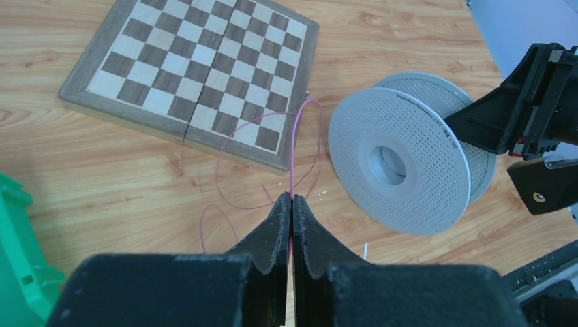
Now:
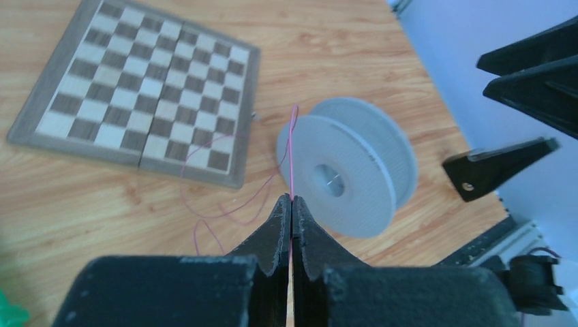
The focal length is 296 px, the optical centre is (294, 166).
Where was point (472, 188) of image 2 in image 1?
[543, 199]
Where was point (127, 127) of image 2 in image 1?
[176, 93]
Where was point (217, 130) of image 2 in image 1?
[268, 106]
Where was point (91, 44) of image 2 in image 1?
[147, 5]
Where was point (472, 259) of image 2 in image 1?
[536, 280]
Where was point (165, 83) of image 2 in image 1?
[219, 51]
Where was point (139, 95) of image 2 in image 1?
[191, 61]
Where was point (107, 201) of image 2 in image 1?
[150, 169]
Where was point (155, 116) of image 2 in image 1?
[206, 84]
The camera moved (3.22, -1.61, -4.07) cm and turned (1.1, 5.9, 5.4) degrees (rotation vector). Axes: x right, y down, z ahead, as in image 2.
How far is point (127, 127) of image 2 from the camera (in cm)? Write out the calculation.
Match in image 1: (176, 93)
Lens distortion: small
Without the rotation = (176, 93) rotated by (-1.1, -5.9, -5.4) degrees = (133, 109)
Parallax in y = 109 - 127 = -18 px
Pixels from centre = 109 - 166 = -57 px
Depth = (focal length * move down - pixels from centre * move ahead) / parallax = (296 * (-1.61) - (-57) * (-4.07)) / (-18) = (-476.56 - 231.99) / (-18) = -708.55 / (-18) = 39.4 cm
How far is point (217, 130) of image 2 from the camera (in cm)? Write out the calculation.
Match in image 1: (268, 106)
Lens distortion: small
Without the rotation = (268, 106) rotated by (-1.1, -5.9, -5.4) degrees = (232, 115)
Parallax in x = 232 - 217 = 15 px
Pixels from centre = 232 - 294 = -62 px
Depth = (focal length * move right - pixels from centre * move ahead) / parallax = (296 * 3.22 - (-62) * (-4.07)) / 15 = (953.12 - 252.34) / 15 = 700.78 / 15 = 46.7 cm
